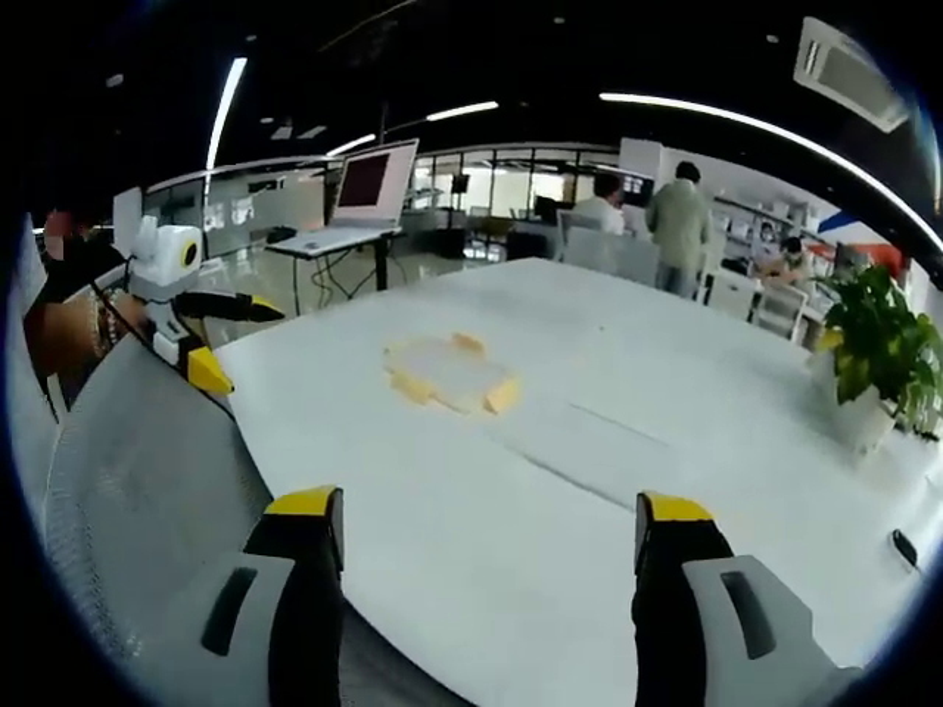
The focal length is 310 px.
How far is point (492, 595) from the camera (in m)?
0.17
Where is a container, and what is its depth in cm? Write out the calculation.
Location: (450, 373)
Endpoints: (389, 374), (514, 374)
Size in the image = 514 − 389 = 125 px
True size ≈ 17.0 cm
Distance from the camera = focal length × true size ÷ size in the image = 310 × 17.0 ÷ 125 = 42.2 cm
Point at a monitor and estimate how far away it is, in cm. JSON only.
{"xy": [370, 181], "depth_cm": 74.4}
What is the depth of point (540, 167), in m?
4.43
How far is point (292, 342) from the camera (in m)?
0.47
